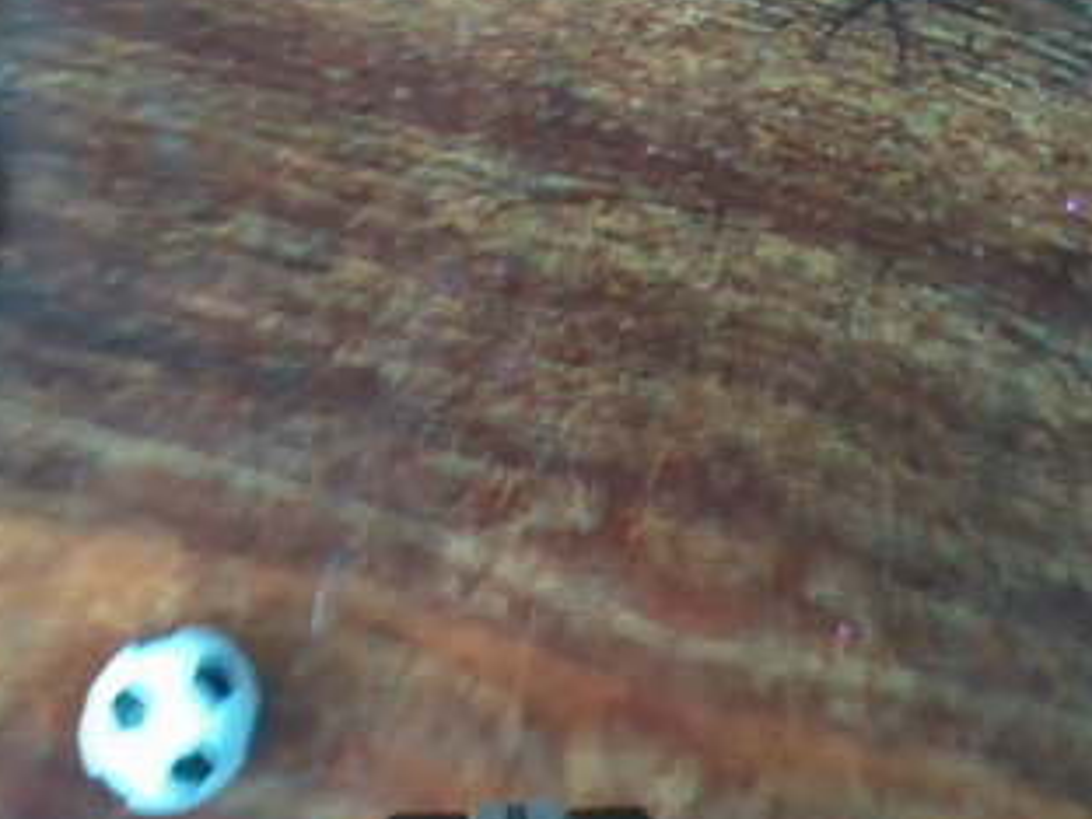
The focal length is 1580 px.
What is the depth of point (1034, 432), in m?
0.359
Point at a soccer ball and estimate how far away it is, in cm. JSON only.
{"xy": [173, 701], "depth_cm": 32.1}
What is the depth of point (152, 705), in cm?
32.1
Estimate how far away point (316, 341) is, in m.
0.349
